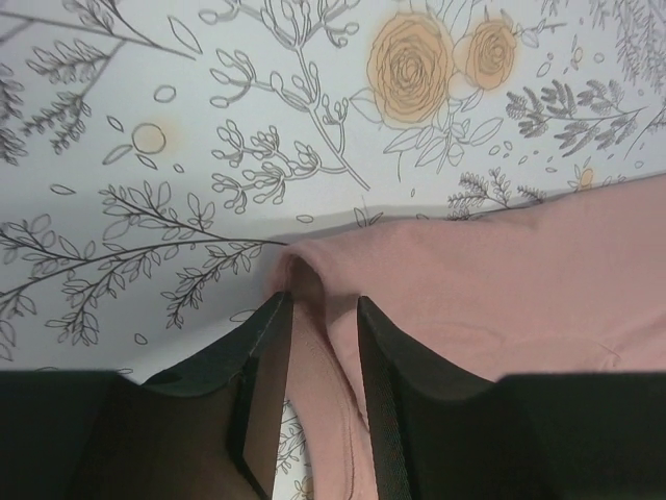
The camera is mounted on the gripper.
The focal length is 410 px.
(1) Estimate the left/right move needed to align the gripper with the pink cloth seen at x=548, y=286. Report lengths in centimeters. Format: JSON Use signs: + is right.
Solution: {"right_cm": 12.8}
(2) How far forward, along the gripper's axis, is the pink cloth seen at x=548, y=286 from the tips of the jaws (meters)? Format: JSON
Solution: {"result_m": 0.052}
